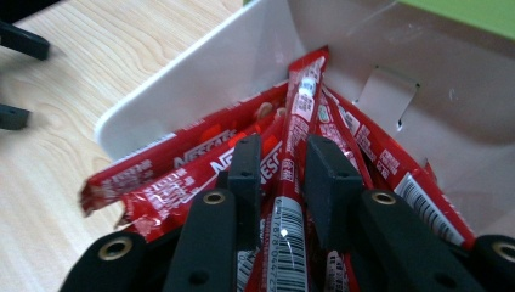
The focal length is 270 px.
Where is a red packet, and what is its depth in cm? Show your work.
Position in the image: (185, 145)
Edges: (176, 130), (191, 159)
Span in pixels = √((191 - 176)² + (159 - 130)²) = 33 px
Physical span ≈ 1.5 cm
Depth = focal length · physical span / span in pixels = 270 · 1.5 / 33 = 12.3 cm
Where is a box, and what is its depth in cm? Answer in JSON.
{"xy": [423, 69], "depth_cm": 13.0}
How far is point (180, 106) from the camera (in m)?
0.118
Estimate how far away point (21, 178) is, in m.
0.210
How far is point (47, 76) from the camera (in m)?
0.274
